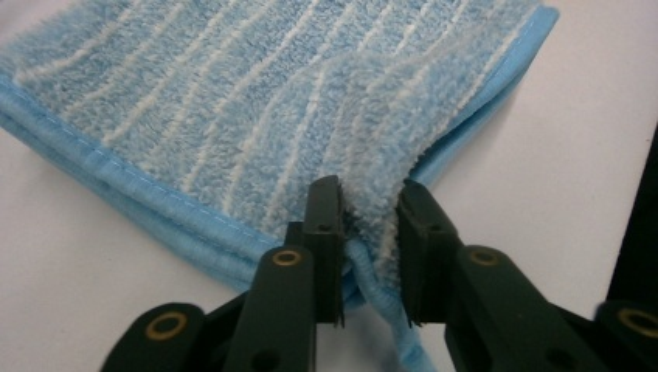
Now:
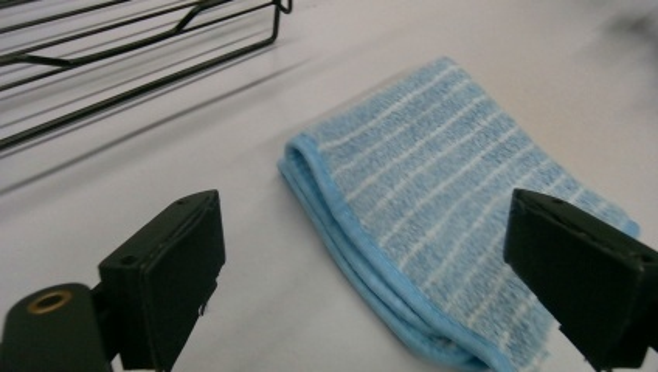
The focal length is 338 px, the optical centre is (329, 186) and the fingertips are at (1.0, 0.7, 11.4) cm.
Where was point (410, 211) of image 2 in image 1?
[211, 125]
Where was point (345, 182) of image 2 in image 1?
[96, 117]
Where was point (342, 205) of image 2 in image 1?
[99, 153]
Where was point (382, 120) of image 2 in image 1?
[141, 4]
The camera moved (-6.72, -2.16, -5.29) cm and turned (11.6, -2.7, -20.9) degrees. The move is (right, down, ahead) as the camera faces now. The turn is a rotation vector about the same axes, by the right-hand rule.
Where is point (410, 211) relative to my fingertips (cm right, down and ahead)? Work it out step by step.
Match in image 1: (211, 125)
Lens distortion: small
Without the rotation = (211, 125) rotated by (-11.6, 2.7, 20.9) degrees = (247, 159)
Parallax in x = 247 - 410 = -163 px
Pixels from centre = 247 - 329 = -82 px
Depth = (focal length · move right - pixels from centre · move ahead) / parallax = (338 · (-6.72) - (-82) · (-5.29)) / (-163) = (-2271.36 - 433.78) / (-163) = -2705.14 / (-163) = 16.6 cm
Right of the camera = (x - centre x) · depth / focal length = (410 - 329) · 16.6 / 338 = 4.0 cm
Down from the camera = (y - centre y) · depth / focal length = (211 - 186) · 16.6 / 338 = 1.2 cm
Offset = (right, down, depth) - fingertips = (4.0, 1.2, 16.6) - (1.0, 0.7, 11.4) = (3.0, 0.5, 5.2) cm
Is that point where the fingertips would close? no
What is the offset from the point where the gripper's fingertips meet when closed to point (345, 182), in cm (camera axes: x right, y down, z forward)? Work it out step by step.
Match in image 1: (96, 117)
Lens distortion: small
Without the rotation = (96, 117) rotated by (-11.6, 2.7, 20.9) degrees = (152, 116)
Parallax in x = 152 - 345 = -193 px
Pixels from centre = 152 - 329 = -177 px
Depth = (focal length · move right - pixels from centre · move ahead) / parallax = (338 · (-6.72) - (-177) · (-5.29)) / (-193) = (-2271.36 - 936.33) / (-193) = -3207.69 / (-193) = 16.6 cm
Right of the camera = (x - centre x) · depth / focal length = (345 - 329) · 16.6 / 338 = 0.8 cm
Down from the camera = (y - centre y) · depth / focal length = (182 - 186) · 16.6 / 338 = -0.2 cm
Offset = (right, down, depth) - fingertips = (0.8, -0.2, 16.6) - (1.0, 0.7, 11.4) = (-0.2, -0.9, 5.2) cm
Is that point where the fingertips would close? no
